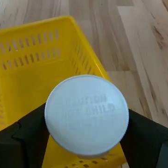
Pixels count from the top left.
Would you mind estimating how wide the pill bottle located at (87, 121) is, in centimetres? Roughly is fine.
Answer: 4 centimetres.
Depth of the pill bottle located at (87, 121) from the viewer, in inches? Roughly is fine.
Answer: 3 inches.
